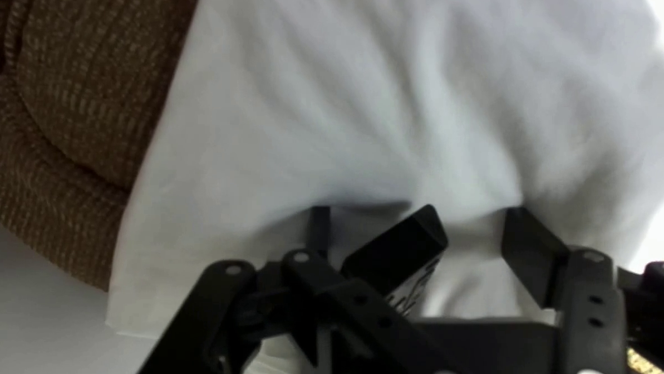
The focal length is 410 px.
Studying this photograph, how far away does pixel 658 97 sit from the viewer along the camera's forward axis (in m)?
0.130

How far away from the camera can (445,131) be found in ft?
0.436

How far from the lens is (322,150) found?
5.50 inches

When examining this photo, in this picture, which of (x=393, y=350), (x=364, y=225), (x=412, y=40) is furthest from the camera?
(x=364, y=225)

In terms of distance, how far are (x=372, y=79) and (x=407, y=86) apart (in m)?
0.011

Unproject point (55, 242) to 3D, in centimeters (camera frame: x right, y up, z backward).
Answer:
(-12.0, -2.4, -18.1)

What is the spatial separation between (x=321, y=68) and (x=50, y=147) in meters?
0.112

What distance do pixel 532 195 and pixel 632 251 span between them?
0.042 m

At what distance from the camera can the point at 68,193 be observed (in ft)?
0.532

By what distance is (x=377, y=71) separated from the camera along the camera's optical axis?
0.129 m

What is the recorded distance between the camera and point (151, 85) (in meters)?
0.144

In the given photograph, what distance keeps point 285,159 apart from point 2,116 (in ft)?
0.397

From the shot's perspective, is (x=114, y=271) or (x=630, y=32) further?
(x=114, y=271)

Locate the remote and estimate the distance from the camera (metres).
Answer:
(395, 250), 0.130 metres

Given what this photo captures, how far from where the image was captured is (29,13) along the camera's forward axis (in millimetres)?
148

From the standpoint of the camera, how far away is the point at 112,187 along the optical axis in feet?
0.527

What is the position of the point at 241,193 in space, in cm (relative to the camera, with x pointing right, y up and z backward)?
(-3.2, -0.2, -14.7)

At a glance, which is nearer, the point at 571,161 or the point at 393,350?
the point at 393,350
